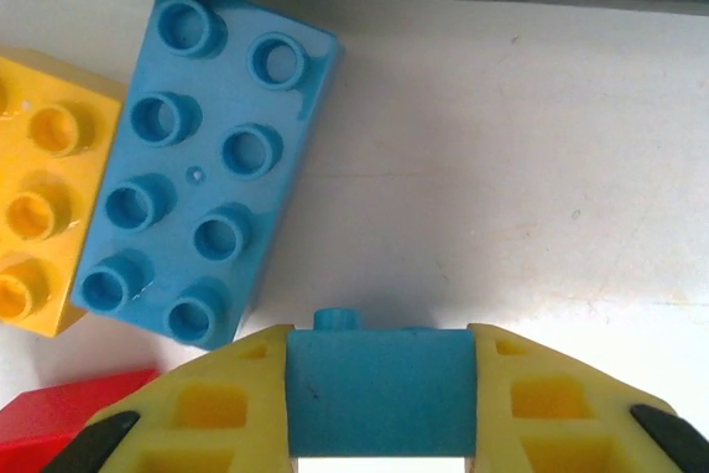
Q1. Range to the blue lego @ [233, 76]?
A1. I'd estimate 8.4 centimeters.

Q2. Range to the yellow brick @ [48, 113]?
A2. I'd estimate 8.4 centimeters.

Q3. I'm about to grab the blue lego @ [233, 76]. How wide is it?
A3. I'd say 3.2 centimeters.

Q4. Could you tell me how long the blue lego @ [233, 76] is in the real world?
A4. Roughly 6.2 centimeters at its longest.

